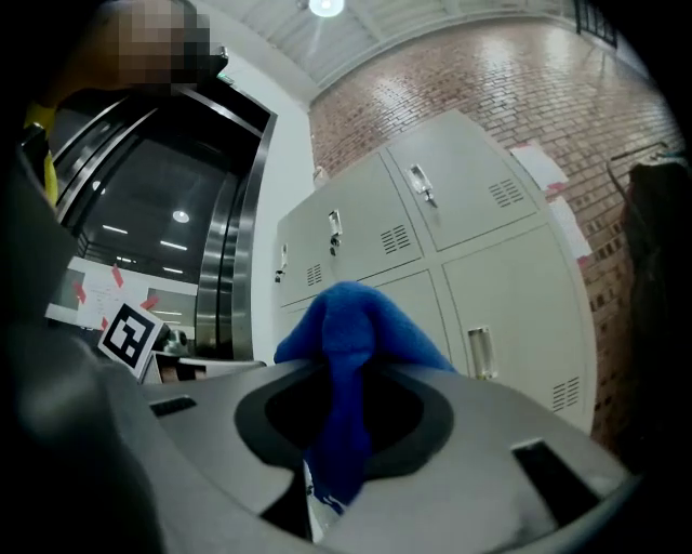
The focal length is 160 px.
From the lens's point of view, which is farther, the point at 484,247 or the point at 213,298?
the point at 213,298

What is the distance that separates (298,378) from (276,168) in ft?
4.10

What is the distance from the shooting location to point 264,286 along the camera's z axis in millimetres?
651

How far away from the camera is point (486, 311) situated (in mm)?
257

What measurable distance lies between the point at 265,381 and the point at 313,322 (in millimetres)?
45

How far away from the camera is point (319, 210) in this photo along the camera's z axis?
589 millimetres

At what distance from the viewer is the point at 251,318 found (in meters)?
0.55

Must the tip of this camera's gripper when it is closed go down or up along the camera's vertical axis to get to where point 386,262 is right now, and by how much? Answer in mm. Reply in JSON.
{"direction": "up", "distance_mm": 85}

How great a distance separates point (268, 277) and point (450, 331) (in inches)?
27.11

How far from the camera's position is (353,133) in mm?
1228

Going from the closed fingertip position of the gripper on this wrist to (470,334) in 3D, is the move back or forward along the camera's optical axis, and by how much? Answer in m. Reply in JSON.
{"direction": "forward", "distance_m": 0.159}

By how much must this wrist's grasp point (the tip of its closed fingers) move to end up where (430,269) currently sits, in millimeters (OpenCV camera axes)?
(190, -64, 229)

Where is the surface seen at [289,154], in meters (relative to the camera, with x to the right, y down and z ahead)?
(-0.479, -1.000, 1.127)

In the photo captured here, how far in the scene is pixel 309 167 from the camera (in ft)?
4.33

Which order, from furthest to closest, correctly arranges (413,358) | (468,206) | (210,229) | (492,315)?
(210,229) > (468,206) > (492,315) > (413,358)

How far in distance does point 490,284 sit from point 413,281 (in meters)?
0.16

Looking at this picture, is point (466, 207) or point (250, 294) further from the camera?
point (250, 294)

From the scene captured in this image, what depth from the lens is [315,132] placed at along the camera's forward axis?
166.2cm

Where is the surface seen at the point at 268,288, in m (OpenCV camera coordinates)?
(-0.339, 0.057, 0.663)

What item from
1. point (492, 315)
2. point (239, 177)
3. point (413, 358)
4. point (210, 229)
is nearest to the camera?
point (413, 358)

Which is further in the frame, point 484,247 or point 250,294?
point 250,294

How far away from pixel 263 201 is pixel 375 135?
3.401 feet

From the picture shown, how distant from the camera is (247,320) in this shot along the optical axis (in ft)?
1.74

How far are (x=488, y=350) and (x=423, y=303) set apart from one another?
6.42 inches

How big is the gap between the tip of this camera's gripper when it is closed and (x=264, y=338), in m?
0.60

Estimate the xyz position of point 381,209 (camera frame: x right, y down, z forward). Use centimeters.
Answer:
(9.5, -18.5, 43.6)

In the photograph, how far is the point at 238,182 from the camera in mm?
864
